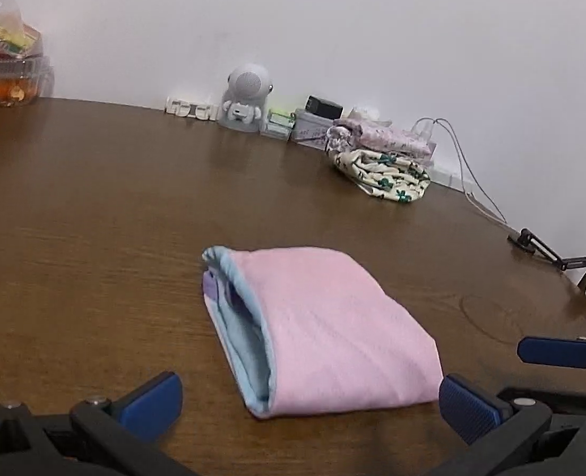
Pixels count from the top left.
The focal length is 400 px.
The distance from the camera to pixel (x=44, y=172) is 0.364 meters.
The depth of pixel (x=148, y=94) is 0.740 meters.
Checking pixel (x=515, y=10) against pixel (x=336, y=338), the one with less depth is pixel (x=336, y=338).
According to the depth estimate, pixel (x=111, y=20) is 0.649 meters from the camera.
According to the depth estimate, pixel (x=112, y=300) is 0.230 meters from the camera.
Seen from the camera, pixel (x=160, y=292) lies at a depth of 0.253 meters.
